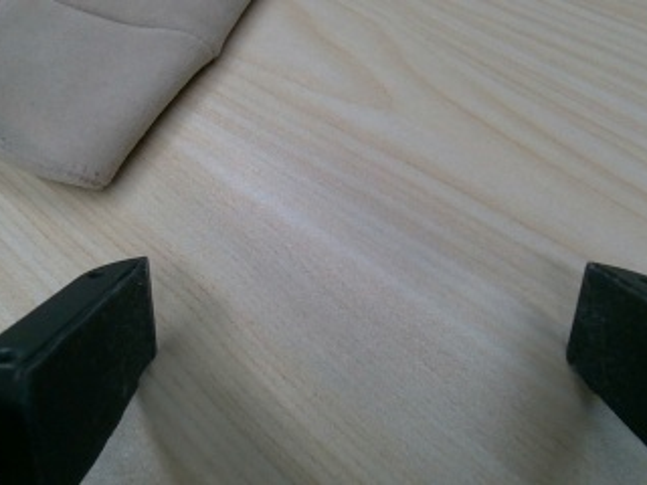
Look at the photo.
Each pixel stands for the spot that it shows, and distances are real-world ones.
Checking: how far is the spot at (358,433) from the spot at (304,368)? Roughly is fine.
2 centimeters.
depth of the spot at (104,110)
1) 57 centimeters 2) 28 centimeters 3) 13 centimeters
3
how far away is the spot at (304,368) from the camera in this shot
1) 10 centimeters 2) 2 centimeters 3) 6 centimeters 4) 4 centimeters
1
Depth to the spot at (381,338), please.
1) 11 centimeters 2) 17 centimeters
1
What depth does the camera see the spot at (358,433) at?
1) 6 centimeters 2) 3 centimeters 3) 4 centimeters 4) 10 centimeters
4
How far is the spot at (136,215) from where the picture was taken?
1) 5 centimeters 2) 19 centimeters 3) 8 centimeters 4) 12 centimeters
4
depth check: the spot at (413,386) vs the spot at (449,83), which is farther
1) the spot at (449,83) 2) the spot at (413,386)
1
